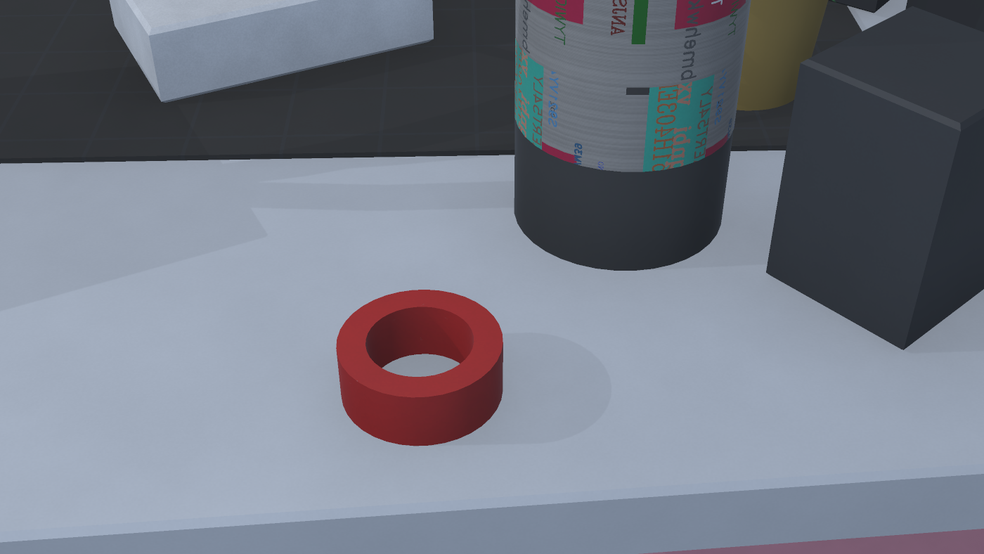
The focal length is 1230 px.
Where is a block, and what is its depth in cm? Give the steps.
Location: (887, 176)
Endpoints: (866, 329), (919, 9)
Size in pixels = sqrt((919 - 866)^2 + (329 - 9)^2) = 324 px
Actual size ≈ 10.4 cm
Distance = focal length * actual size / size in pixels = 1230 * 10.4 / 324 = 39.5 cm
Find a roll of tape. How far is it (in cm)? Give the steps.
Location: (426, 398)
Endpoints: (338, 367), (502, 367)
Size in pixels = 502 - 338 = 164 px
Actual size ≈ 4.7 cm
Distance = focal length * actual size / size in pixels = 1230 * 4.7 / 164 = 35.2 cm
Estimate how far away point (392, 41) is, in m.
0.543
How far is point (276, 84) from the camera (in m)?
0.523
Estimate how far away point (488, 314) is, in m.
0.371
